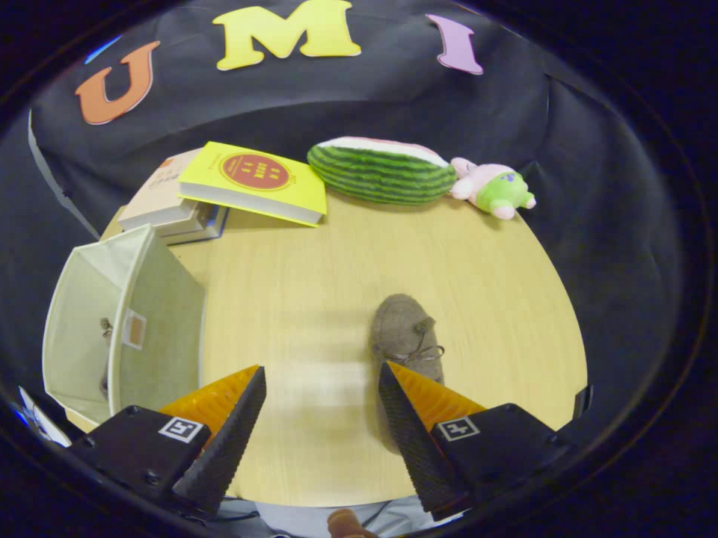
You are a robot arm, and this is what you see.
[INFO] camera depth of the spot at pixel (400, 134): 0.586 m
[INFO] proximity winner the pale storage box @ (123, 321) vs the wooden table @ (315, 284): the pale storage box
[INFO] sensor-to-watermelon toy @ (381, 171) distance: 0.389 m
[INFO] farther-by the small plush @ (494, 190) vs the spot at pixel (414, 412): 0.320 m
